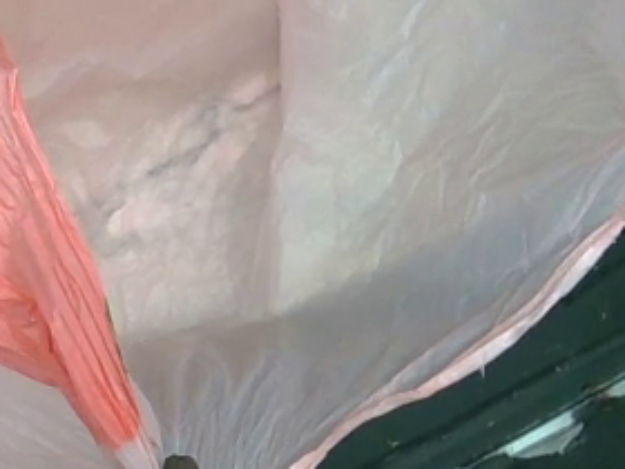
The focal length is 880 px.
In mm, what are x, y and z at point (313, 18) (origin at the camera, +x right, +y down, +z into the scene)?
(-1, -72, 312)

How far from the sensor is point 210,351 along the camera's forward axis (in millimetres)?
300

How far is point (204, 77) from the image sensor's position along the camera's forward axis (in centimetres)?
32.0

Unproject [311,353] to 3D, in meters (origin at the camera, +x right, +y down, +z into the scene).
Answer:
(-0.001, 0.039, 0.283)

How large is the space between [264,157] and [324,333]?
0.07 meters

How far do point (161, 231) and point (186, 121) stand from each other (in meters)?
0.04

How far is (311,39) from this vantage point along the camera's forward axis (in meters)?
0.31

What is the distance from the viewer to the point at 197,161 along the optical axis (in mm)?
319

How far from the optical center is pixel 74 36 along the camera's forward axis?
300mm

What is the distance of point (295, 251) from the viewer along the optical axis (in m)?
0.31

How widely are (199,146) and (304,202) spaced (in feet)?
0.14

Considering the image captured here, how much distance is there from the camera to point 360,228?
308 mm

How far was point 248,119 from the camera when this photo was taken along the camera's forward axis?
0.33 meters

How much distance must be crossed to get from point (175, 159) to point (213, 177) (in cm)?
1.5

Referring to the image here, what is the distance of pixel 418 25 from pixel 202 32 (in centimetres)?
7.4

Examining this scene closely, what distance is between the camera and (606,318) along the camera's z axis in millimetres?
398

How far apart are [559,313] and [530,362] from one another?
0.03m

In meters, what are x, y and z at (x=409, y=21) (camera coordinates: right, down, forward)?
(0.031, -0.070, 0.310)
